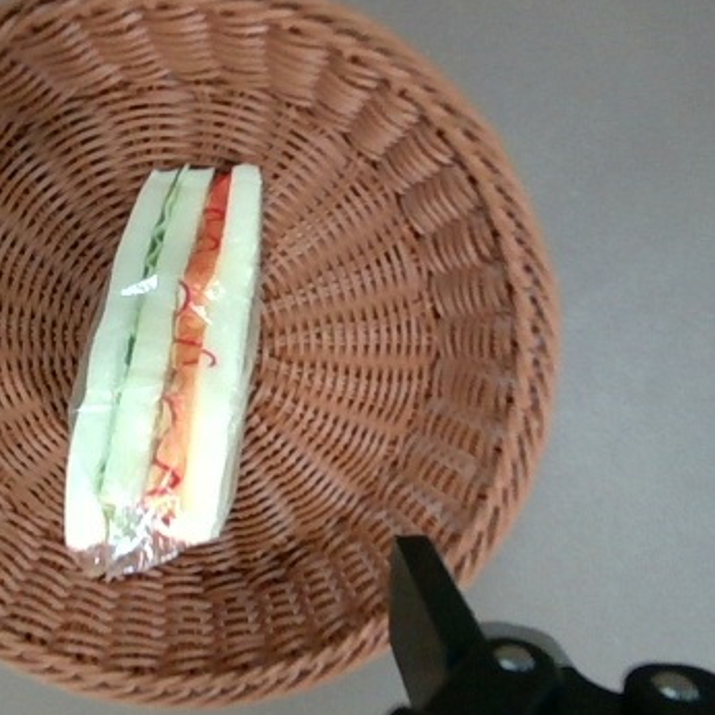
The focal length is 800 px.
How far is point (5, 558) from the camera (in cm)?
34.2
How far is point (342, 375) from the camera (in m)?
0.35
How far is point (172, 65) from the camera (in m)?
0.32
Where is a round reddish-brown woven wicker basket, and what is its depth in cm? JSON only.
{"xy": [422, 176], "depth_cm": 31.8}
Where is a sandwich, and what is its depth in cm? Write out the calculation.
Position in the image: (166, 377)
Opposite edges: (135, 573), (194, 169)
Apparent size = sqrt((194 - 135)^2 + (573 - 169)^2) = 408 px
Real size ≈ 15.3 cm
Depth = focal length * real size / apparent size = 800 * 15.3 / 408 = 30.0 cm
